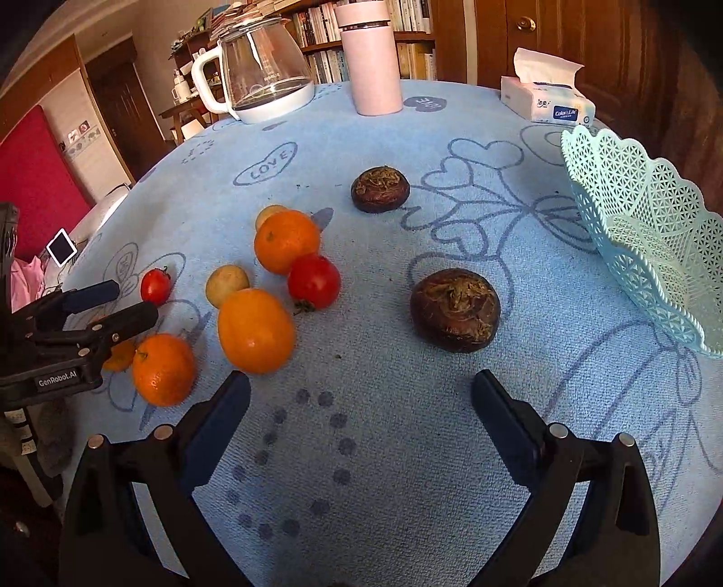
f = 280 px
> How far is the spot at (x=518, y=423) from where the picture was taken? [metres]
0.069 metres
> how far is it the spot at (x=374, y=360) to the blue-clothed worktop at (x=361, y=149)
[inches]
8.2 inches
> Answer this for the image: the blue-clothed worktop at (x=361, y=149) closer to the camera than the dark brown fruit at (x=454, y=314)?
no
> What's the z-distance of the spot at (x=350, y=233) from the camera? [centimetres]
18.0 centimetres
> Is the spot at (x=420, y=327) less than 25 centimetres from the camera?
yes
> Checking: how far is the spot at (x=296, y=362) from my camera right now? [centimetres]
13.4 centimetres
